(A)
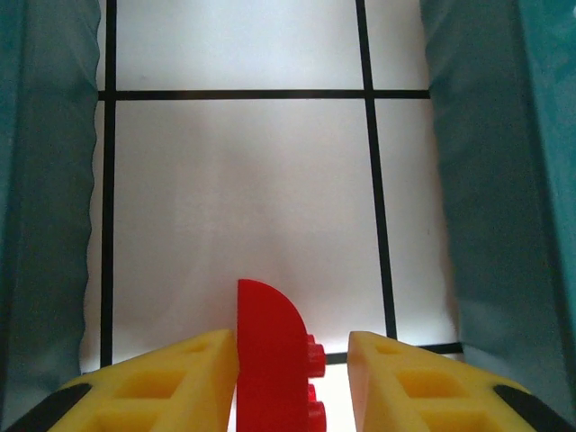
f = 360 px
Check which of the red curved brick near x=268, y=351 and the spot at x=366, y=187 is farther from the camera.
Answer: the spot at x=366, y=187
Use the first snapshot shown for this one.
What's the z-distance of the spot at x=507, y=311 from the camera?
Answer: about 95 mm
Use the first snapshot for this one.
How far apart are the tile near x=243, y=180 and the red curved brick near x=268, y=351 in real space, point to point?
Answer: about 62 mm
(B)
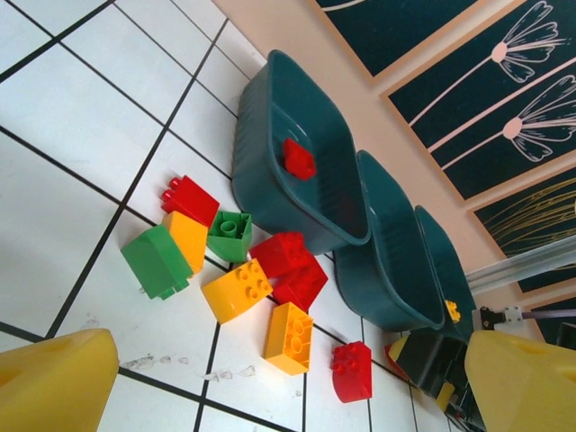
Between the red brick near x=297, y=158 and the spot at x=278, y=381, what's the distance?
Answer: about 250 mm
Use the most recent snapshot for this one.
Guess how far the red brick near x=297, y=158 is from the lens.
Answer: about 430 mm
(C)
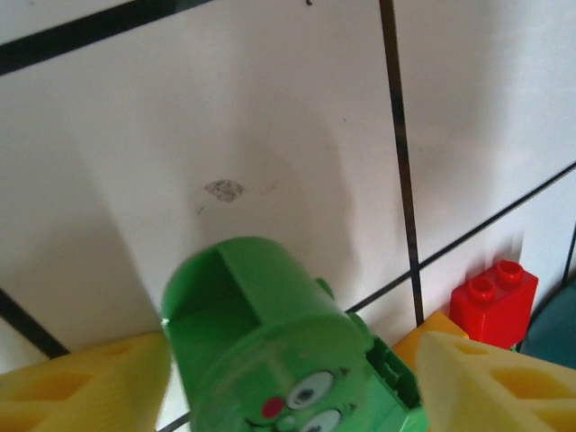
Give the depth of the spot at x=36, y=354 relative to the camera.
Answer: about 77 mm
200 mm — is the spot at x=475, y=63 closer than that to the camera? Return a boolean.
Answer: true
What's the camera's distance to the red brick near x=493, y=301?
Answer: about 138 mm
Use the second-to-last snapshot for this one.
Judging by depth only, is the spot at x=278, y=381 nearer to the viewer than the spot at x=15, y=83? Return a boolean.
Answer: false
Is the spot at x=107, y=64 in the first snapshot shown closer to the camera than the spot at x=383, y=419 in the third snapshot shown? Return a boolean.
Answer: false
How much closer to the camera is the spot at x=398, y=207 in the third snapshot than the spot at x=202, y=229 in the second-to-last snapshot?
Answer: 163 mm
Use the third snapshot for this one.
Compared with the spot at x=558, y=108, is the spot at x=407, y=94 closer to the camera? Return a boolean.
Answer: true
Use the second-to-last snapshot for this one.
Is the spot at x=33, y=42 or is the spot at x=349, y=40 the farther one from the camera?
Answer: the spot at x=349, y=40
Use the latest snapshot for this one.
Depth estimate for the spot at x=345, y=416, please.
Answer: about 88 mm
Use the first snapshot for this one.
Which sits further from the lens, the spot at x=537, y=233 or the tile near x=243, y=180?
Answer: the tile near x=243, y=180
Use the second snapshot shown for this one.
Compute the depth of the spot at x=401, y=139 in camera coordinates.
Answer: about 653 mm
